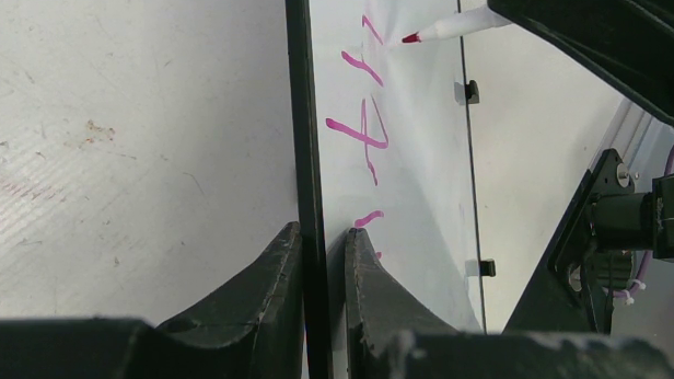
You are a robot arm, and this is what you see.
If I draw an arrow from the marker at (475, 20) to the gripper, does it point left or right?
Left.
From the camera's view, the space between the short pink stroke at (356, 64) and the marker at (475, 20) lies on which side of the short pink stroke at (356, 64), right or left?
Right.
